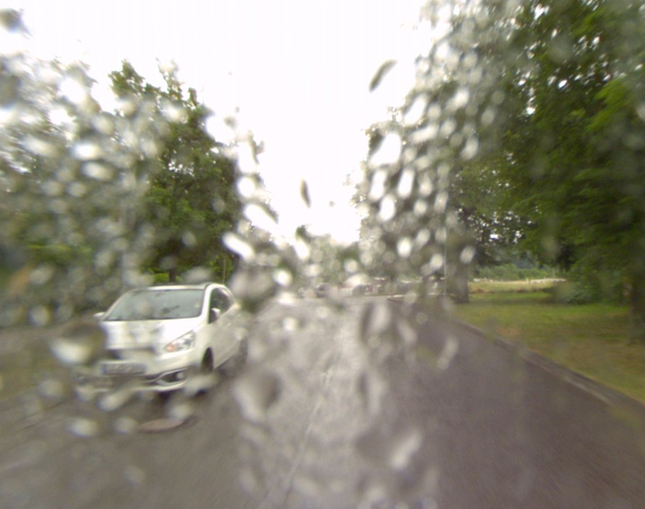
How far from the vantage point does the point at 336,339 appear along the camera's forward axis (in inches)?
540

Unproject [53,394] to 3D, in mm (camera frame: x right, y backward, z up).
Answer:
(-3441, -7649, -1843)

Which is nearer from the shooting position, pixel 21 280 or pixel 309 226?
pixel 21 280

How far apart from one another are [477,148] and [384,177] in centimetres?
1020

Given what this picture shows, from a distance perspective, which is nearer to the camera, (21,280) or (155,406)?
(155,406)

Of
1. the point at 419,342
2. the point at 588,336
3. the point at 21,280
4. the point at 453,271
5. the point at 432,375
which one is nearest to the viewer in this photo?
the point at 432,375

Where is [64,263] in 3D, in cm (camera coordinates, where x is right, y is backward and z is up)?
(-846, -1979, -33)

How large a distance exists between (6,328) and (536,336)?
14376 mm

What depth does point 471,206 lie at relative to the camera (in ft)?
67.1

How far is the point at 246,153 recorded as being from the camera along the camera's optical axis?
1444 cm

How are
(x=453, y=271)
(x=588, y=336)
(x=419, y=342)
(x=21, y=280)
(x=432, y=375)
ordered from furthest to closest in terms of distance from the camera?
(x=453, y=271) > (x=21, y=280) > (x=419, y=342) > (x=588, y=336) > (x=432, y=375)

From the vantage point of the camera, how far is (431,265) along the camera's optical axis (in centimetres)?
2563

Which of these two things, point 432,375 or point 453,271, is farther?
point 453,271

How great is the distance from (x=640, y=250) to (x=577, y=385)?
8.65 feet

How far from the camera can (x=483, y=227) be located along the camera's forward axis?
2182 centimetres

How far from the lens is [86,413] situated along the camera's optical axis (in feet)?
24.7

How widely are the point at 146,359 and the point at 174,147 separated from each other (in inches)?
342

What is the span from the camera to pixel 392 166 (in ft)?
74.6

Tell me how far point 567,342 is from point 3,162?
9.80 m

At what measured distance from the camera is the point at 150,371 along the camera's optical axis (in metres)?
6.93

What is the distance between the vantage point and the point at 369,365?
9.80 metres

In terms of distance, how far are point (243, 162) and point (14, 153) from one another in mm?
7491

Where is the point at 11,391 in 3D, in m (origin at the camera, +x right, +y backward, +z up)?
(-4.05, -7.85, -1.85)
